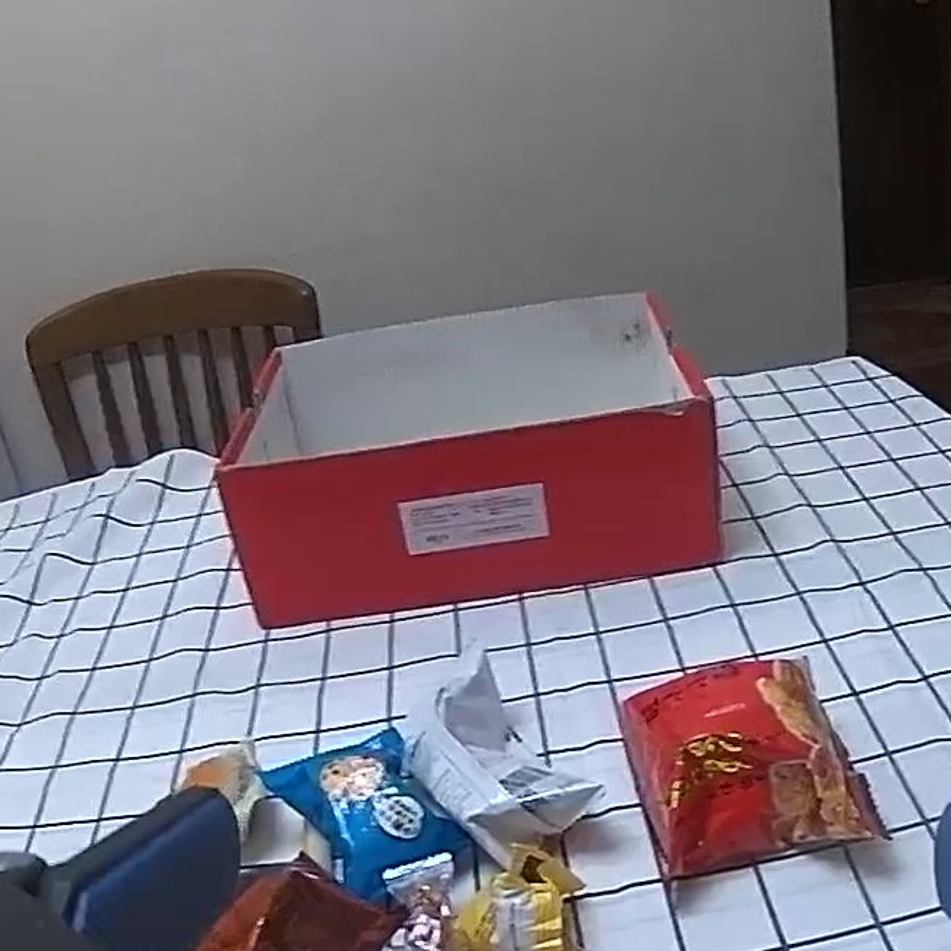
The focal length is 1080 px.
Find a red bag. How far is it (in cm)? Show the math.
Location: (740, 766)
Edges: (716, 666), (776, 854)
Apparent span = sqrt((776 - 716)^2 + (854 - 666)^2) = 197 px
Actual span: about 8.2 cm
Depth = focal length * actual span / apparent span = 1080 * 8.2 / 197 = 45.0 cm
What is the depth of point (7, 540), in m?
0.77
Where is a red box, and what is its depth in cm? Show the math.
Location: (530, 446)
Edges: (220, 493), (714, 423)
Apparent span = sqrt((714 - 220)^2 + (493 - 423)^2) = 499 px
Actual span: about 27.6 cm
Depth = focal length * actual span / apparent span = 1080 * 27.6 / 499 = 59.7 cm
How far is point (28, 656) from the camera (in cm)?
62.7
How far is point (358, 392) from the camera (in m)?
0.77
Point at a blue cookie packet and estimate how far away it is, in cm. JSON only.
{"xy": [353, 792], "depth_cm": 43.6}
